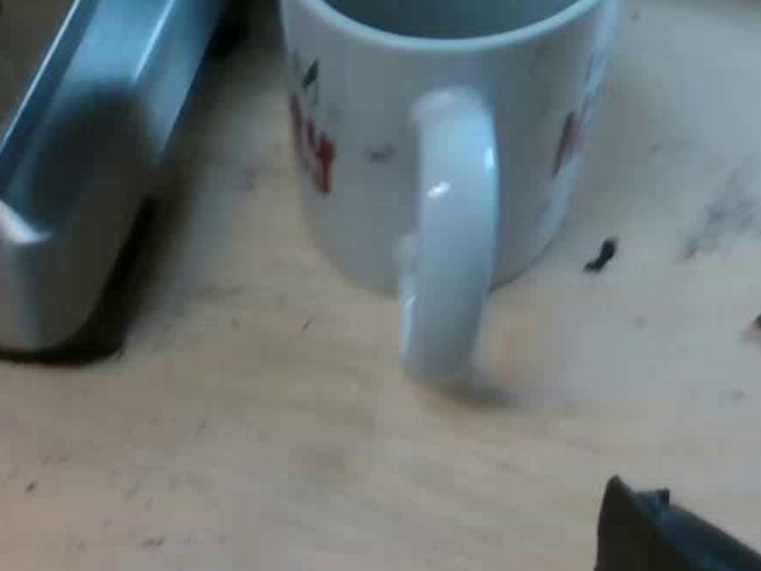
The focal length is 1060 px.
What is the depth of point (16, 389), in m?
0.309
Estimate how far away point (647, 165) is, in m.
0.330
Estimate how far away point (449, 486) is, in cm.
28.1
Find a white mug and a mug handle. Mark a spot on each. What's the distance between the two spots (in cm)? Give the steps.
White mug: pixel (449, 89), depth ≈ 23.3 cm
Mug handle: pixel (446, 261), depth ≈ 22.9 cm
Offset in the image plane ≈ 3.8 cm
Depth offset = 23.3 − 22.9 = 0.4 cm
Total distance = √(offset in the image plane² + depth offset²) = √(3.8² + 0.4²) = 3.8 cm
